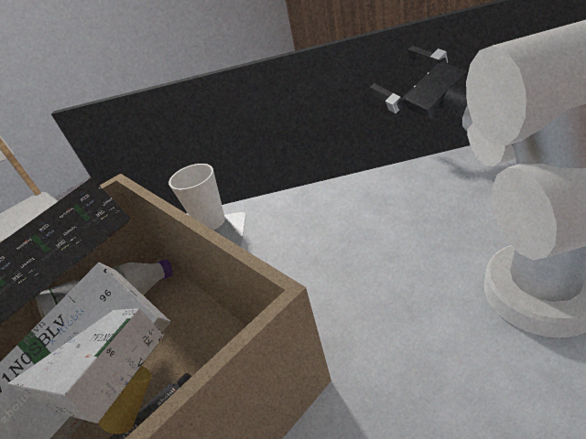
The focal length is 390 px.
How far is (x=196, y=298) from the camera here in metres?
0.597

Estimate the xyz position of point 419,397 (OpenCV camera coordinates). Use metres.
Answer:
(0.139, 0.195, 0.423)

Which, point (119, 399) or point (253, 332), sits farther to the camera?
point (119, 399)

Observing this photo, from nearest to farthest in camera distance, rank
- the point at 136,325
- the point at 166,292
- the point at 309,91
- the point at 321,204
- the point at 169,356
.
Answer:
the point at 136,325
the point at 169,356
the point at 166,292
the point at 321,204
the point at 309,91

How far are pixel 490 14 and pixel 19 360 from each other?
1.061 metres

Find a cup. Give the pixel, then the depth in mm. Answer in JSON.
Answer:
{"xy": [199, 196], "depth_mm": 667}

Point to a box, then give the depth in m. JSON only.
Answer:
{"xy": [92, 366], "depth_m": 0.312}

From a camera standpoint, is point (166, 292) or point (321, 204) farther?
point (321, 204)

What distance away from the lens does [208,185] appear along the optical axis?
0.668m

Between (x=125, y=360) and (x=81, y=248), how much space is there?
0.649ft

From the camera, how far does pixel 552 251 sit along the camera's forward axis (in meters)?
0.363

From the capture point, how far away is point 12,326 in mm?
552

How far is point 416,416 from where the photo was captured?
409 millimetres

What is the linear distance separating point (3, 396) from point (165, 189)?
745 millimetres

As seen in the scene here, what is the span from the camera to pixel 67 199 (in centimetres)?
47.0

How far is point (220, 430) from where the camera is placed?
1.086 ft

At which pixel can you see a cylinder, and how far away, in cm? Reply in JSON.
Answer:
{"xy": [126, 404], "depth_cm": 35.2}

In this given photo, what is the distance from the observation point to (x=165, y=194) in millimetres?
1063

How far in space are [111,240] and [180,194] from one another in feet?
0.433

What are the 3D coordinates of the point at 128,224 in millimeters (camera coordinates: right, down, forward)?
(-266, 8, 626)
